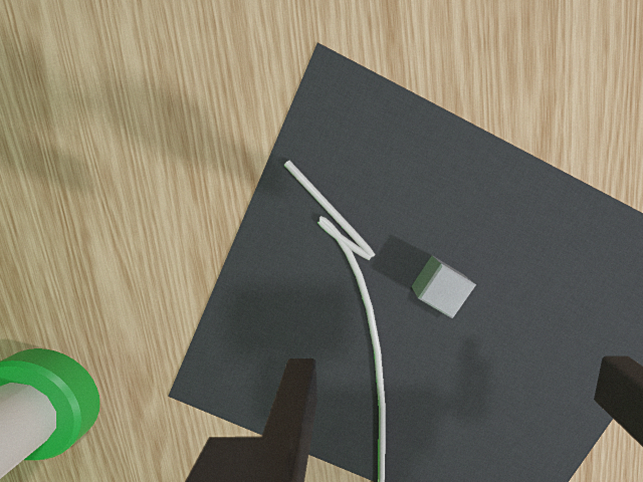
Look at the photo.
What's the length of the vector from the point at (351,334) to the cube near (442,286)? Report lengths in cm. About 8.8 cm apart.
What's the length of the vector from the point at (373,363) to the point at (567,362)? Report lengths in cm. About 16.2 cm apart.
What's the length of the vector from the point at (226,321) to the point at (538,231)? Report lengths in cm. About 25.8 cm apart.
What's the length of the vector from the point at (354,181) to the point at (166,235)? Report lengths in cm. About 15.3 cm apart.
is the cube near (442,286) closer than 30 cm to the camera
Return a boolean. true
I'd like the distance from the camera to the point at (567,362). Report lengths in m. Around 0.234 m.
